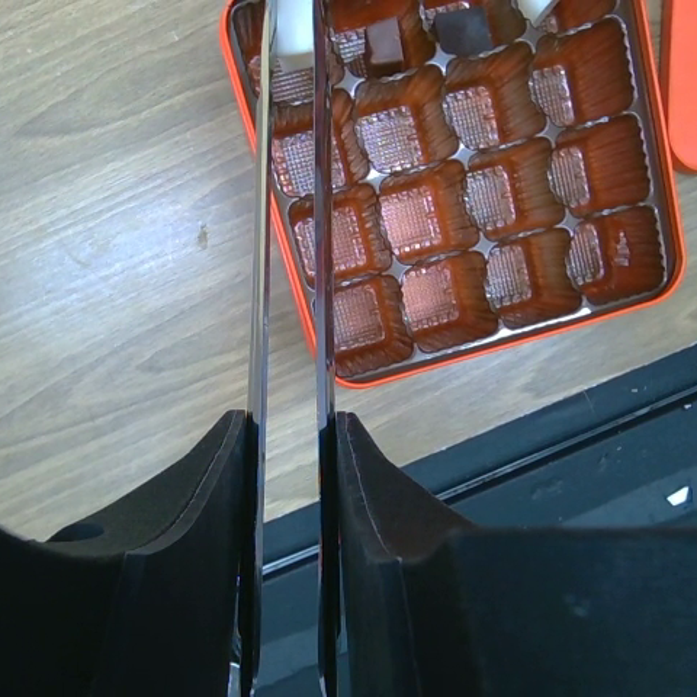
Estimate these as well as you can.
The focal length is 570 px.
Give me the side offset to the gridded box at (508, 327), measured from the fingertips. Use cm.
9.9 centimetres to the right

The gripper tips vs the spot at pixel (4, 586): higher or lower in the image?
higher

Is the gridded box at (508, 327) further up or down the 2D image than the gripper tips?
up

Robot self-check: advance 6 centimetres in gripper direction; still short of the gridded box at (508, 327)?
yes

